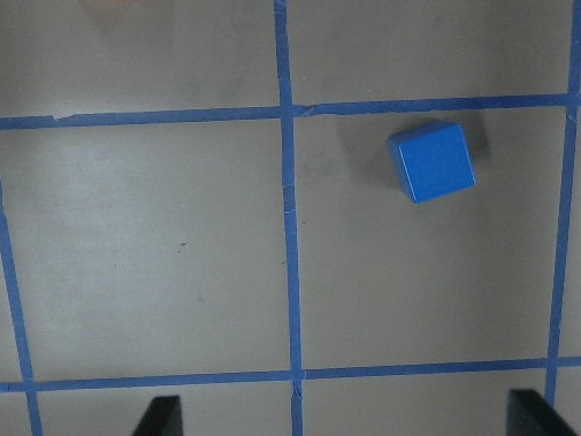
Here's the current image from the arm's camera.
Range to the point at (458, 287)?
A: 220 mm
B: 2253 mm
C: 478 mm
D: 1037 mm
C

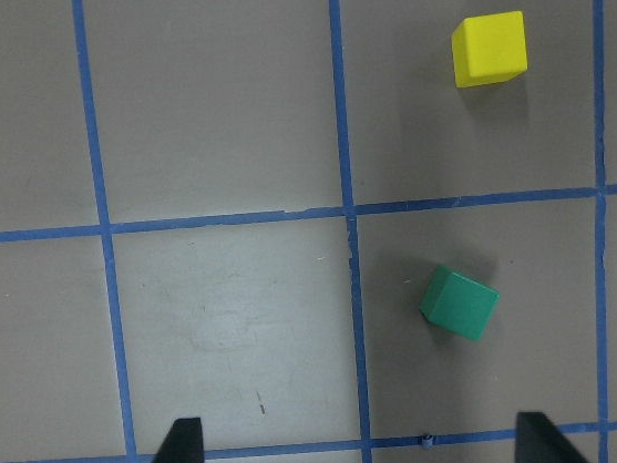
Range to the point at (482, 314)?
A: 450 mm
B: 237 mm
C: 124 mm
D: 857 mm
A

